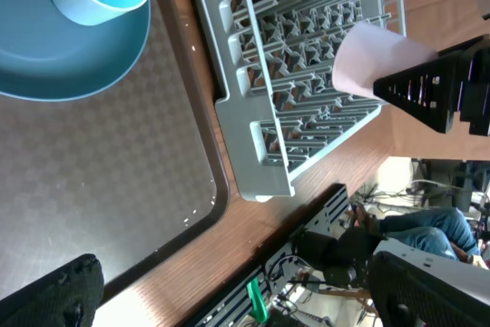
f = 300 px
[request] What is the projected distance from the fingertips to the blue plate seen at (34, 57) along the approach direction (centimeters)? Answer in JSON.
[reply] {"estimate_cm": 21.8}
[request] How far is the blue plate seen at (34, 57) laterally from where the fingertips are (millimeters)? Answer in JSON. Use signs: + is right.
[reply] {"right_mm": -186}
